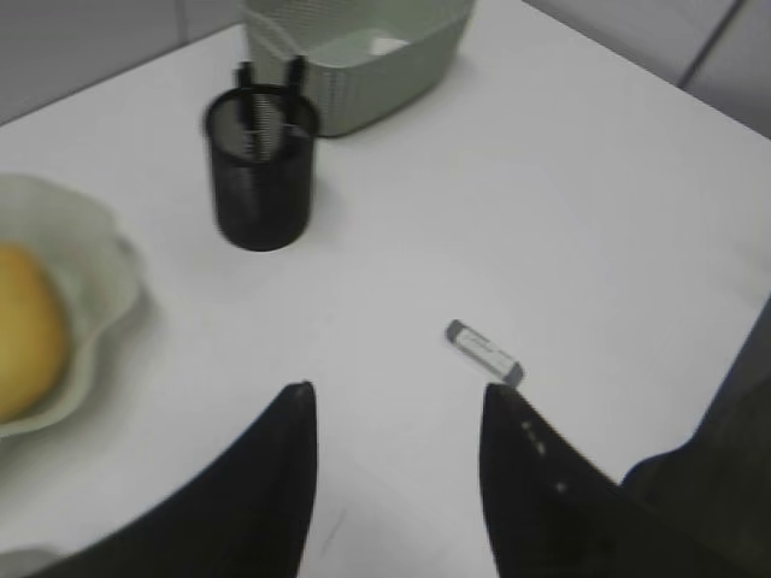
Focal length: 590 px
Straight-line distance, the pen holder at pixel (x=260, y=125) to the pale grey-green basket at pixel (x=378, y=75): 13.1 centimeters.
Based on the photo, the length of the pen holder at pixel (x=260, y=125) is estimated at 12.3 centimeters.
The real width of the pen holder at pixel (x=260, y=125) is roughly 7.0 centimeters.
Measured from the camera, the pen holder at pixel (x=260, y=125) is 44.8 centimeters away.
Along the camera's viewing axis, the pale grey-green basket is 52.2 centimeters out.
